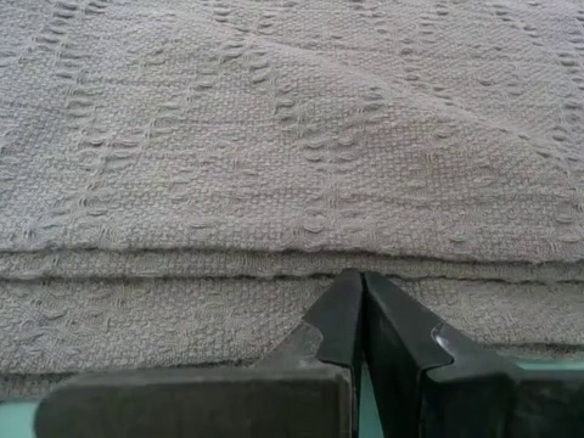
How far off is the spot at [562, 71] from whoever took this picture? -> Around 15.0 centimeters.
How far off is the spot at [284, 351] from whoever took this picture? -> Around 6.4 centimeters.
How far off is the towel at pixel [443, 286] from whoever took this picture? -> Around 10.9 centimeters.
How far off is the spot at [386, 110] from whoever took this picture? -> Around 12.7 centimeters.
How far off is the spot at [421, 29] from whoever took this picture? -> Around 15.9 centimeters.
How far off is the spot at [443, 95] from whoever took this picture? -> Around 14.2 centimeters.
